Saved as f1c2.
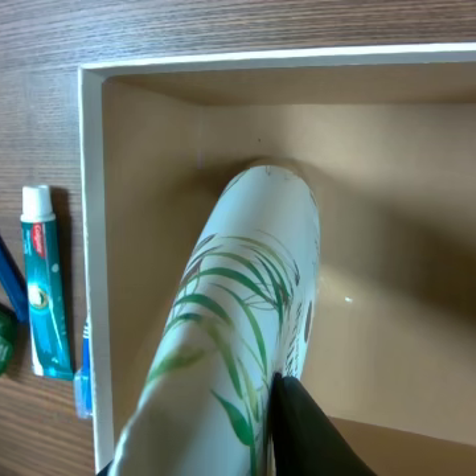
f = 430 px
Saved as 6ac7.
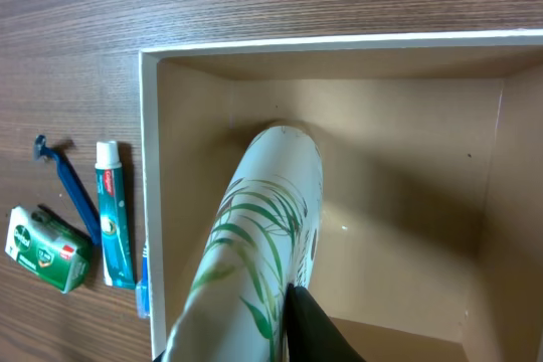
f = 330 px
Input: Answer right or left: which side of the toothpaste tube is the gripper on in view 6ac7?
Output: right
